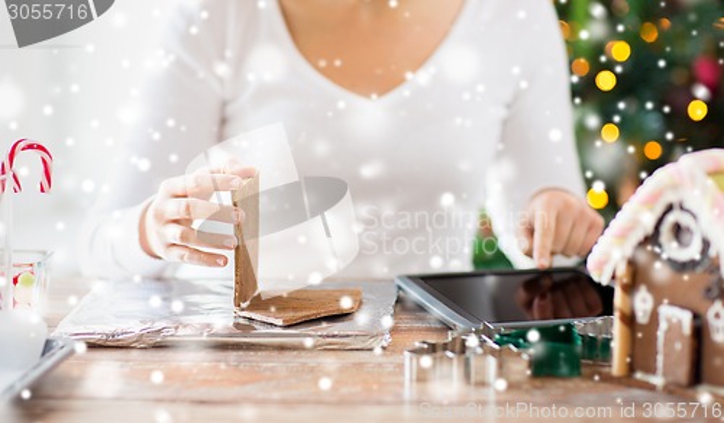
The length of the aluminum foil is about 29 cm.
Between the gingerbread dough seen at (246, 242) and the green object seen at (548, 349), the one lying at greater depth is the gingerbread dough.
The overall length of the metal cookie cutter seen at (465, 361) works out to 10 cm.
